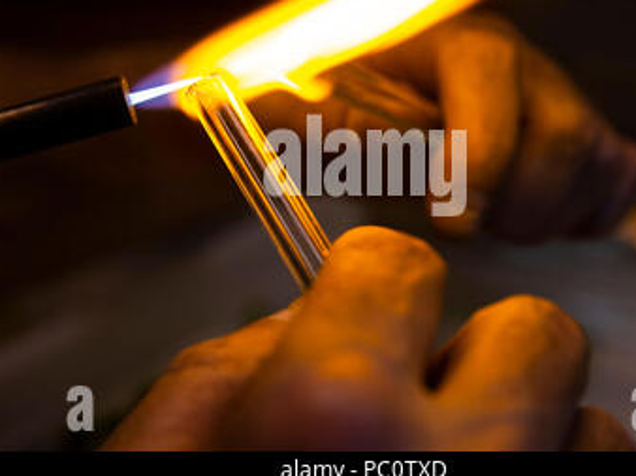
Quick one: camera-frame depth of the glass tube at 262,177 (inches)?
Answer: Approximately 6.2 in.
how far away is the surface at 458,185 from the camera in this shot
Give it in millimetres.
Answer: Approximately 225 mm.
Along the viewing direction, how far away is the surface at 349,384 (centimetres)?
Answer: Approximately 12.2 cm.
